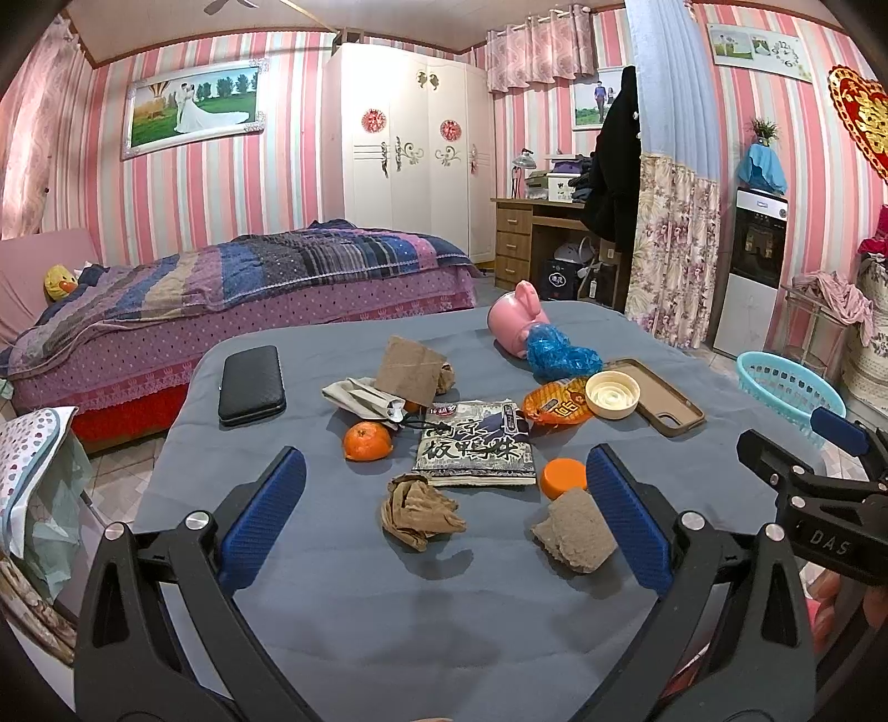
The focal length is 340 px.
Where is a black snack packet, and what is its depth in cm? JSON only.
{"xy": [475, 443], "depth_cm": 28.0}
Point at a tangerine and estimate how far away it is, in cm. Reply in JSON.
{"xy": [367, 440], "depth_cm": 27.8}
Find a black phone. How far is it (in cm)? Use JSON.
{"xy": [251, 385], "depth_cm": 35.6}
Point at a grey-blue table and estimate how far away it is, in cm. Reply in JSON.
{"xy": [344, 600], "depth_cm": 16.2}
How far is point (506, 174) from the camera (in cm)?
300.5
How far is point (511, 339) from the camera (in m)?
0.44
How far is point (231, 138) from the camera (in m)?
2.07
